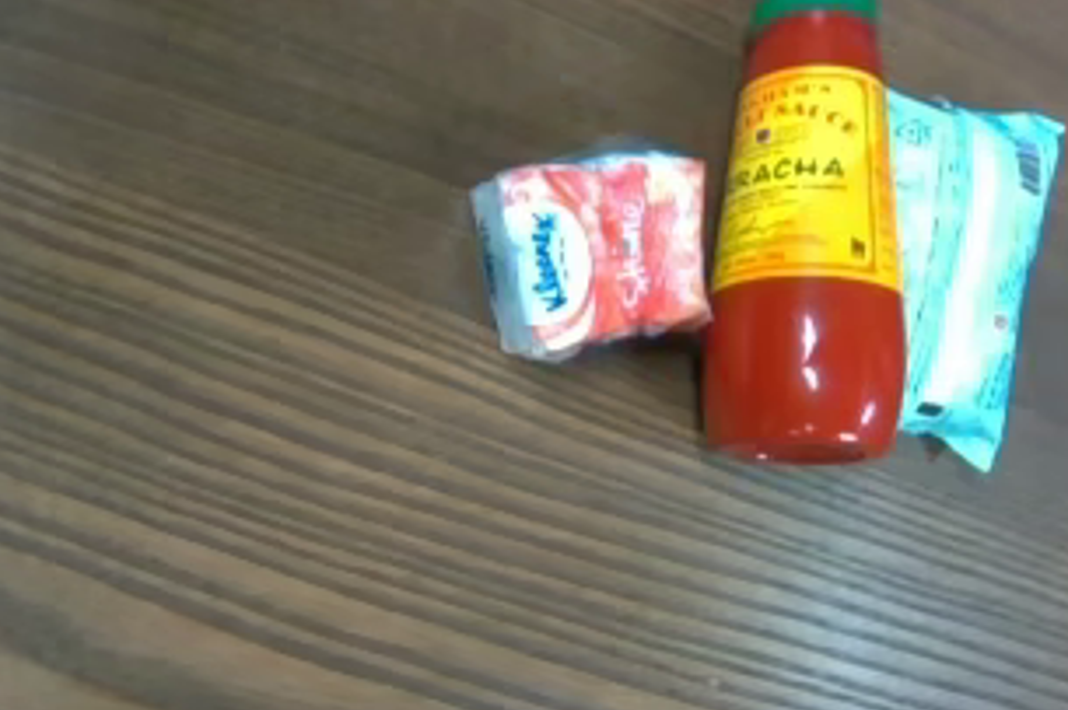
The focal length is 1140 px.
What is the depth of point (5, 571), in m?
0.314
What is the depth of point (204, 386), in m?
0.332
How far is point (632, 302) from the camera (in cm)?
34.3
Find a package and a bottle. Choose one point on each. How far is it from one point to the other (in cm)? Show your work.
Package: pixel (590, 222), depth ≈ 33.7 cm
Bottle: pixel (807, 309), depth ≈ 33.4 cm
Offset in the image plane ≈ 6.9 cm
Depth offset = 33.7 − 33.4 = 0.3 cm
Distance = √(offset in the image plane² + depth offset²) = √(6.9² + 0.3²) = 6.9 cm
